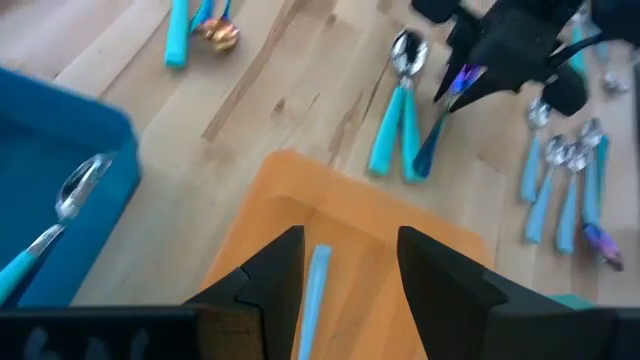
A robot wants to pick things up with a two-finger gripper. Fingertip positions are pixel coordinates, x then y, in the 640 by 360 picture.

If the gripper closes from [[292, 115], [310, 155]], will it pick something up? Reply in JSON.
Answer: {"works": false, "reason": "misses"}

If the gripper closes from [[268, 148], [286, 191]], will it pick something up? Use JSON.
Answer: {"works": true}

